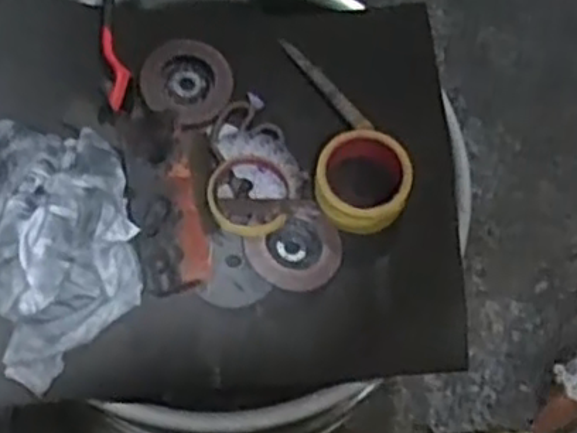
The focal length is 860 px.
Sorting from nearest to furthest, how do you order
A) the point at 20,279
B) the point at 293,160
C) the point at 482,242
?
the point at 20,279 < the point at 293,160 < the point at 482,242

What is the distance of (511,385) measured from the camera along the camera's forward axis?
120.5 cm

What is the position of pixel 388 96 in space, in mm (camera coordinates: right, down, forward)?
(98, -118, 853)

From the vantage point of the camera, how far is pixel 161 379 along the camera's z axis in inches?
30.88

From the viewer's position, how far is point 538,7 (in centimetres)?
135.0

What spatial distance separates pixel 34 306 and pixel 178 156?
187 millimetres

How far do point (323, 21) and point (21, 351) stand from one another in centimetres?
45.2

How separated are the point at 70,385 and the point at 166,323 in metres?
0.102

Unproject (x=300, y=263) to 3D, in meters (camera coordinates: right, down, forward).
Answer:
(0.011, 0.045, 0.816)

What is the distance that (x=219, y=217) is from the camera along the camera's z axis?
80.7 centimetres

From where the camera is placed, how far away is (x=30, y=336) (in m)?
0.749

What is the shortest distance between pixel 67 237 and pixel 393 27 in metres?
0.391

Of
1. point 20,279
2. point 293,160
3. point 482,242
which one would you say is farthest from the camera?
point 482,242

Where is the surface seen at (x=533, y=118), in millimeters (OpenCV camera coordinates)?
(371, -149, 1313)

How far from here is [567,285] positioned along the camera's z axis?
125.9 centimetres

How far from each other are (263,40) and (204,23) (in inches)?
2.52

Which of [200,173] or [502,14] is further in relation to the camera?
[502,14]

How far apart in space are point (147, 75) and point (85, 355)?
0.952ft

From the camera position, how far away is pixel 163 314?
0.792 m

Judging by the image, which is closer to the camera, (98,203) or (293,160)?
(98,203)

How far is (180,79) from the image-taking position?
2.845 feet

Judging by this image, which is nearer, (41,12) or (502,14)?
(41,12)

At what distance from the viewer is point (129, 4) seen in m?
0.906
